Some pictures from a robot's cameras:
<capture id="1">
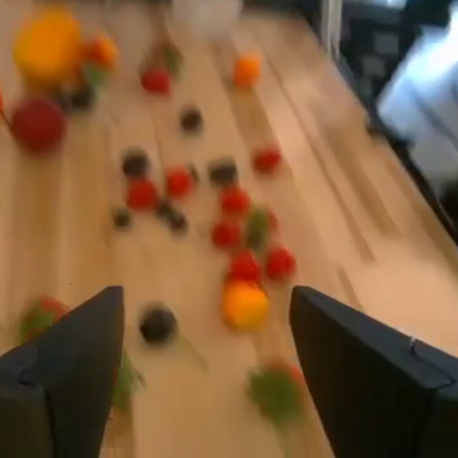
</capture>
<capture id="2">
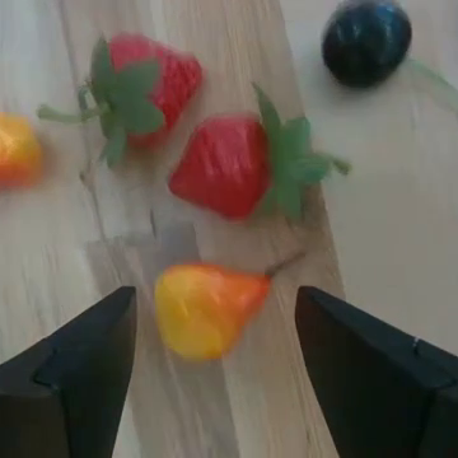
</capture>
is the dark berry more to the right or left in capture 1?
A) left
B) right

A

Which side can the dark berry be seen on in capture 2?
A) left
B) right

B

